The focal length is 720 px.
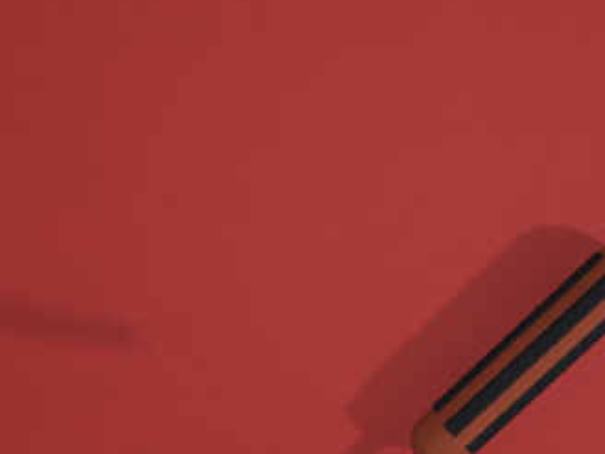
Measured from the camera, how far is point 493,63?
0.160 meters

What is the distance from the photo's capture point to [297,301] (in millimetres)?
172

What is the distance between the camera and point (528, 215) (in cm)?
16.3

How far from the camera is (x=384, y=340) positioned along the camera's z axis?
0.170 m

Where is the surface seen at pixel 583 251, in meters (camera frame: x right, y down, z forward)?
(0.065, 0.006, 0.162)

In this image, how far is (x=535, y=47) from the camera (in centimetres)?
15.9

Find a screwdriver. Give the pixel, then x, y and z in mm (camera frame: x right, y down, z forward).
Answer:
[495, 390], at (42, 35, 154)

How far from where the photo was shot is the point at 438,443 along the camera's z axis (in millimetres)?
157

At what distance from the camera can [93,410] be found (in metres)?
0.181

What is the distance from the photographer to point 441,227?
0.543ft
